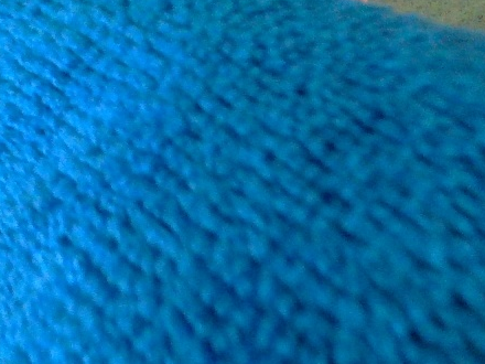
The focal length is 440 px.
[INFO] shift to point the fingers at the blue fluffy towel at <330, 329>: 0.020 meters right; 0.012 meters up
